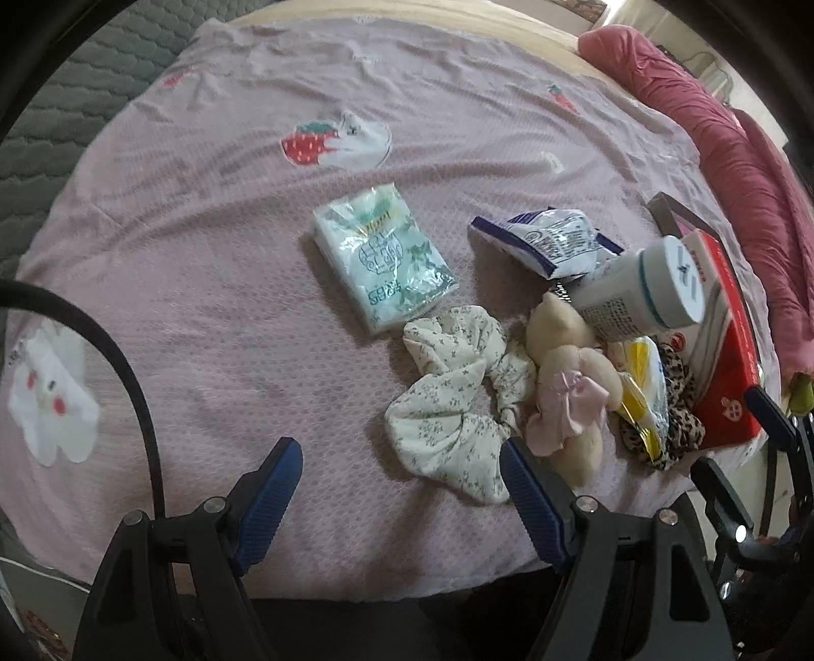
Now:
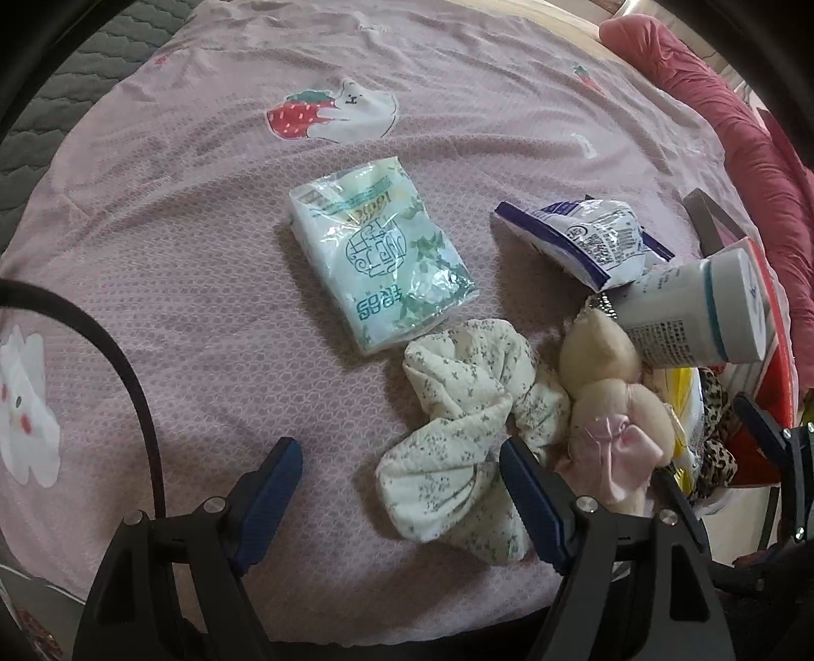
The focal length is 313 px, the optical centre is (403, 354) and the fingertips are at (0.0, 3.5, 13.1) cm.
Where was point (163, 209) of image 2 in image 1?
[199, 220]
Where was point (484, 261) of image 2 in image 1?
[463, 263]
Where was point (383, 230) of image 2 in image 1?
[386, 240]
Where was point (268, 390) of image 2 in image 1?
[298, 360]
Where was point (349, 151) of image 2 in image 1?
[356, 178]
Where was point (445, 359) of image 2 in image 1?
[434, 331]
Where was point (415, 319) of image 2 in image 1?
[411, 304]
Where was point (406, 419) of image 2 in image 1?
[406, 382]
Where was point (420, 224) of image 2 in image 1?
[413, 235]
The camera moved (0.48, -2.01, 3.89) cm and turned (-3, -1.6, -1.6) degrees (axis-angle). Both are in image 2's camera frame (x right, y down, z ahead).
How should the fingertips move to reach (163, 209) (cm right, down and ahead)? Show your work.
In image 1: (199, 220)
Lens distortion: too large to triangulate
Depth: about 12.1 cm
Right of the camera: about -13.4 cm
Down from the camera: about -8.1 cm
Offset = (right, down, depth) - fingertips = (-13.4, -8.1, 12.1) - (0.0, 3.5, 13.1) = (-13.4, -11.6, -1.0) cm
Would the fingertips close on that exact spot? no
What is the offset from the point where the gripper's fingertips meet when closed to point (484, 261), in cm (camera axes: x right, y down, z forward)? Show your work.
In image 1: (463, 263)
Lens distortion: small
Without the rotation = (463, 263) rotated by (3, 1.6, 1.6) degrees = (476, 246)
Parallax in y = 246 - 261 = -15 px
Pixels from centre = 246 - 354 = -108 px
Depth = (focal length * move down - pixels from centre * move ahead) / parallax = (313 * (-2.01) - (-108) * 3.89) / (-15) = (-629.13 - (-420.12)) / (-15) = -209.01 / (-15) = 13.9 cm
Right of the camera: about 3.8 cm
Down from the camera: about -4.4 cm
Offset = (right, down, depth) - fingertips = (3.8, -4.4, 13.9) - (0.0, 3.5, 13.1) = (3.8, -7.9, 0.8) cm
Would the fingertips close on that exact spot? no
